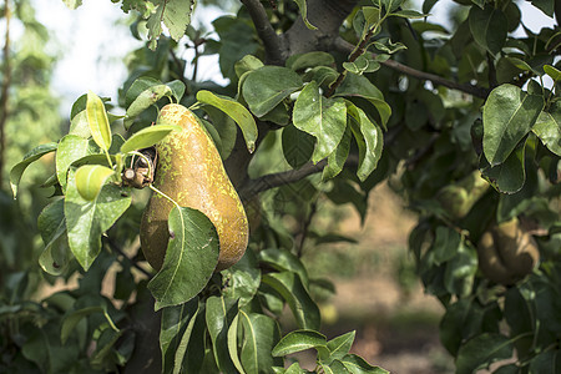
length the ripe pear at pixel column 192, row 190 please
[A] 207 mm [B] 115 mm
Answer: B
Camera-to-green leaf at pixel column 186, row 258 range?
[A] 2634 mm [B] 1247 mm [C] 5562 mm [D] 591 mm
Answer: D
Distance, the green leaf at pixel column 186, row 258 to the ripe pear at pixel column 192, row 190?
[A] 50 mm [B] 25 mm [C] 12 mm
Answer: A
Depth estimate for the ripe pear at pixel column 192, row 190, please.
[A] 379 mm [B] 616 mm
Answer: B
